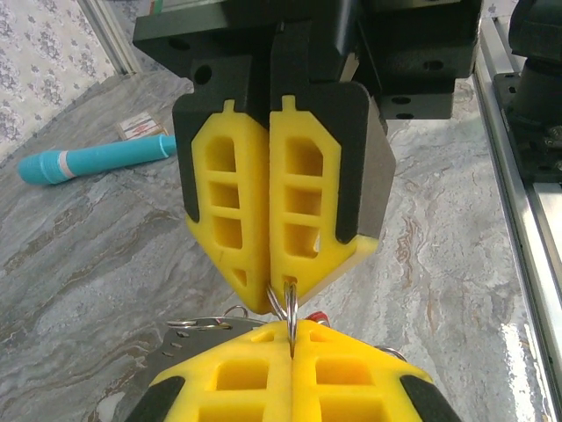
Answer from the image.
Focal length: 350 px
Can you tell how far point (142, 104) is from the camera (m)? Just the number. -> 0.613
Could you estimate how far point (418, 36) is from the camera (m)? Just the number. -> 0.095
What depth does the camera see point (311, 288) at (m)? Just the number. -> 0.096
